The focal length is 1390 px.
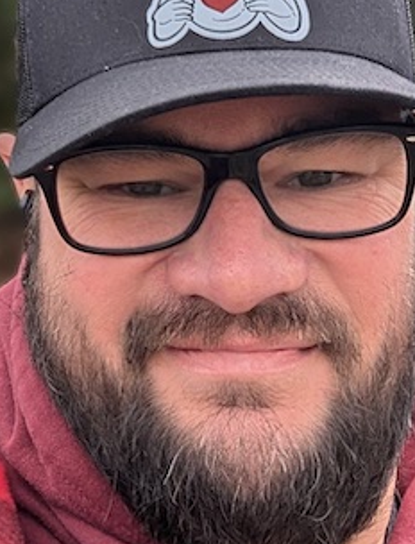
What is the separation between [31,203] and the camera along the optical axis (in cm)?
165

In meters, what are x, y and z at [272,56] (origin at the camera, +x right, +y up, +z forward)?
(0.07, 0.23, 1.48)

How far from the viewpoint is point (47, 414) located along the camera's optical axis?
1550 millimetres

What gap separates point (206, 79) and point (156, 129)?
9 centimetres

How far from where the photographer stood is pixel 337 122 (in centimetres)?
155

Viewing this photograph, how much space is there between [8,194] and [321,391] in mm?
4788

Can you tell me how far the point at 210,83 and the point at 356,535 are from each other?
59cm

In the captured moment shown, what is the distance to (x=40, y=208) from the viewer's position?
5.29ft

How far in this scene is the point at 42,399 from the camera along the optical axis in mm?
1563

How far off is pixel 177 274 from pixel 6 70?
4.58 metres

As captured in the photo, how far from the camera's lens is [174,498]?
1.46m

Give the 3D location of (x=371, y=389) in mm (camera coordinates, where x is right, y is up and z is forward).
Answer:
(187, -134, 1583)

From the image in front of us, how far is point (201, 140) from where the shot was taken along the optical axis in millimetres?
1506

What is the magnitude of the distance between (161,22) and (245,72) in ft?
0.39

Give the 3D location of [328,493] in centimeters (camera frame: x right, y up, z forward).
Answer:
(13, -24, 152)

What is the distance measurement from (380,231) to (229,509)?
0.35 m

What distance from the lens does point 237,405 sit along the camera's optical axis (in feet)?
4.92

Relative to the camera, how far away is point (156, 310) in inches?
58.9
